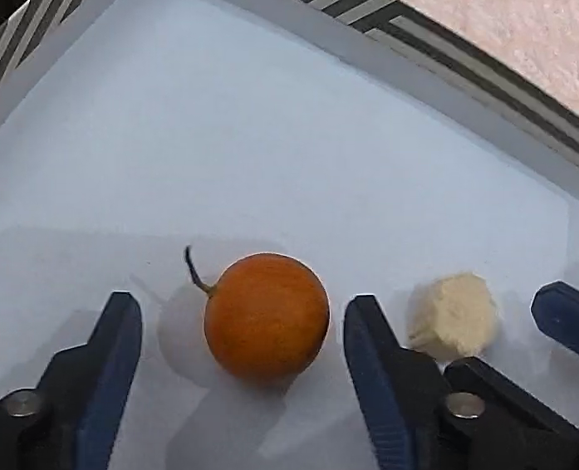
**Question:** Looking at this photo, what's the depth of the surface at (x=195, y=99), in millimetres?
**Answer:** approx. 165 millimetres

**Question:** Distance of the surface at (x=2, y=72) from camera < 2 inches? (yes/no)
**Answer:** no

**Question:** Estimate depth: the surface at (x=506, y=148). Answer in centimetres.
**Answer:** approx. 19.6 centimetres

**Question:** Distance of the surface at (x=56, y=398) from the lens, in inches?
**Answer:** approx. 3.1 inches

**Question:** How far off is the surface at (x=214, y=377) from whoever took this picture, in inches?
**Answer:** approx. 5.3 inches

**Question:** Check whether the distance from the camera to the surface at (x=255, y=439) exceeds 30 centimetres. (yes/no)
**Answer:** no

